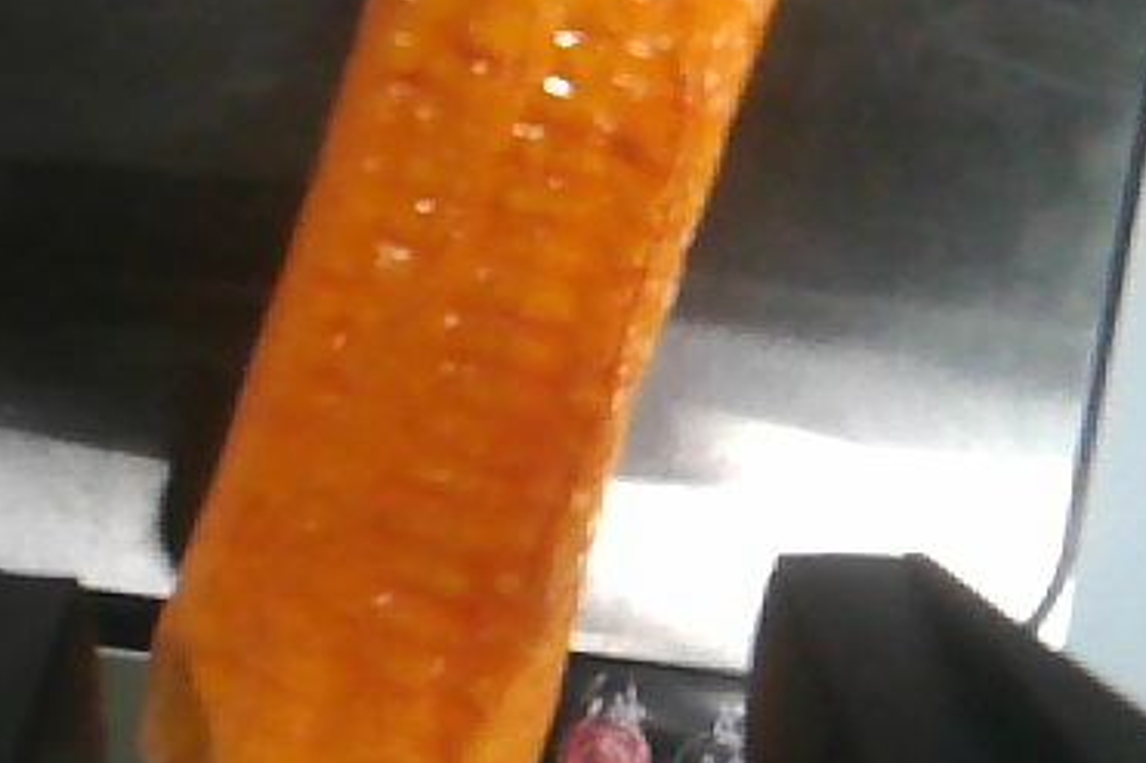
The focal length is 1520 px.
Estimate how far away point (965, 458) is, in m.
0.17
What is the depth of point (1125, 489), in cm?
20.7
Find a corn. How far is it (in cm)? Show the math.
Pixel: (366, 628)
Opposite edges: (319, 168), (675, 280)
Span in the image = sqrt((675 - 319)^2 + (280 - 168)^2) = 373 px
Physical span ≈ 3.4 cm
Distance from the camera = focal length * physical span / span in the image = 1520 * 3.4 / 373 = 13.9 cm
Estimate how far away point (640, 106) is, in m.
0.13
